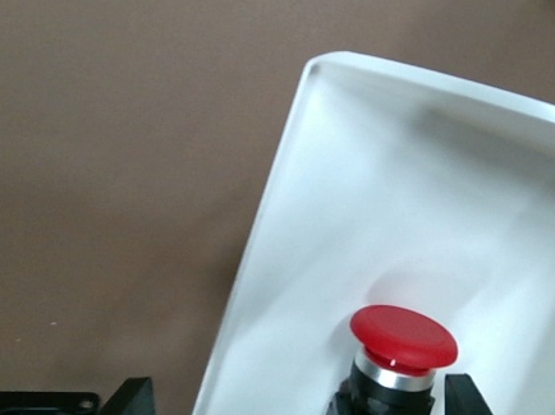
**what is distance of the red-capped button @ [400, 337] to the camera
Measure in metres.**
0.164

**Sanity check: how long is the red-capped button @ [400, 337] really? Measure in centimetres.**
3.6

